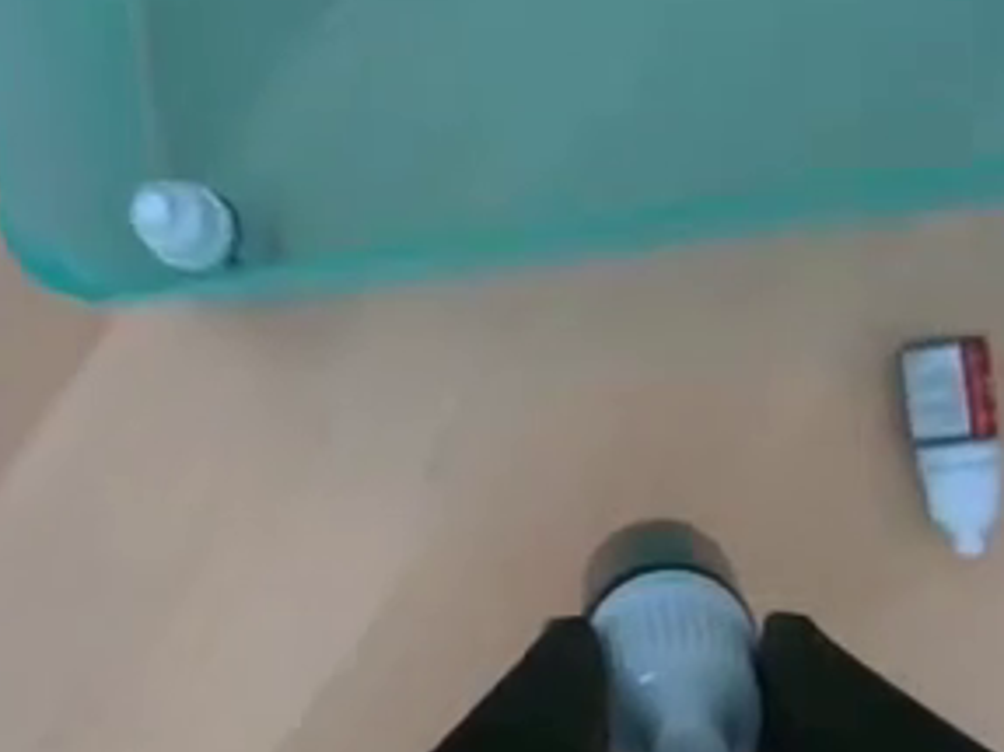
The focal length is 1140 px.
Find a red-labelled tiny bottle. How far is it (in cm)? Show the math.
Position in the image: (949, 362)
Edge pixels: (942, 339), (969, 554)
Apparent span = √((969 - 942)² + (554 - 339)²) = 217 px
Actual span ≈ 4.9 cm
Depth = focal length × actual span / apparent span = 1140 × 4.9 / 217 = 25.7 cm
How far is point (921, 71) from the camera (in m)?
0.262
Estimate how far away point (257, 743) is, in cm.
27.1
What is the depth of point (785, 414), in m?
0.266
